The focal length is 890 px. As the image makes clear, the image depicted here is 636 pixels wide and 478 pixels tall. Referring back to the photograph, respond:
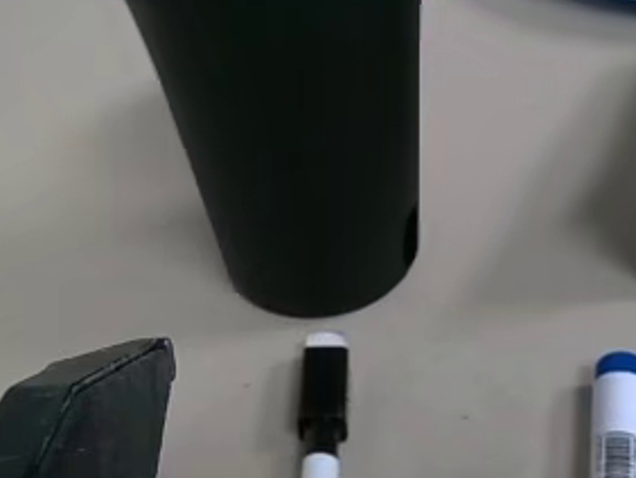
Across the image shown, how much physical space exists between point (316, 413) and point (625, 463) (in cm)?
7.0

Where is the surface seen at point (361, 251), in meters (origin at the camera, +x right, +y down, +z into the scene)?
(0.012, 0.003, 0.233)

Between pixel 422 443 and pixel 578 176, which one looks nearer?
pixel 422 443

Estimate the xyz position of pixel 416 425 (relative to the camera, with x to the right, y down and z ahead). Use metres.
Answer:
(0.024, 0.045, 0.214)

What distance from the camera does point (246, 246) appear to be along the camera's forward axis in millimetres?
235

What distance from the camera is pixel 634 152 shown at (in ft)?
0.926

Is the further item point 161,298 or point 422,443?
point 161,298

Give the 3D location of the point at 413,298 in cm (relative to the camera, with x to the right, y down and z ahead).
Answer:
(2.7, 1.7, 24.5)

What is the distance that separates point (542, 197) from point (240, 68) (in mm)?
118

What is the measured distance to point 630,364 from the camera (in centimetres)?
20.5

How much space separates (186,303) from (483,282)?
8.4 centimetres

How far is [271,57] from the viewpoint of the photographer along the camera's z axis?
189mm

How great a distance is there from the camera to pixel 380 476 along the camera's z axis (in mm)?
204

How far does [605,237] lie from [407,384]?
0.078 meters

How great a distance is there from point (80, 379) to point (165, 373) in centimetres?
2.4

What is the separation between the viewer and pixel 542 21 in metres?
0.349

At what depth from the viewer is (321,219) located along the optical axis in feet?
0.728

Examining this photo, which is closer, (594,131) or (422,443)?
(422,443)

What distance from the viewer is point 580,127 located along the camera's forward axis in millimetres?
295

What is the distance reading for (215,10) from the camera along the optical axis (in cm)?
18.1

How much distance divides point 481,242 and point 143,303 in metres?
0.099
